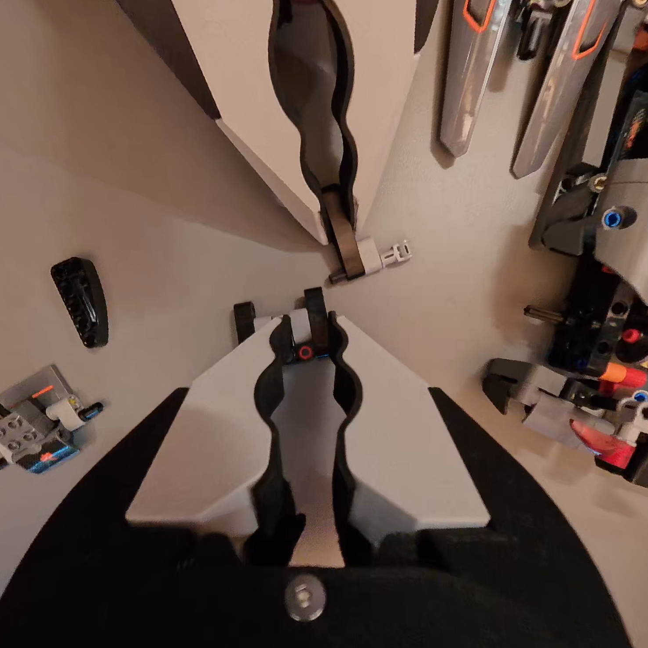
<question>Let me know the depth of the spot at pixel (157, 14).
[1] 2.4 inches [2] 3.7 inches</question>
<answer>2</answer>
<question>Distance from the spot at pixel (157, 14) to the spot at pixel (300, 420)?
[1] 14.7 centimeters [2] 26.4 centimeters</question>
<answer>1</answer>
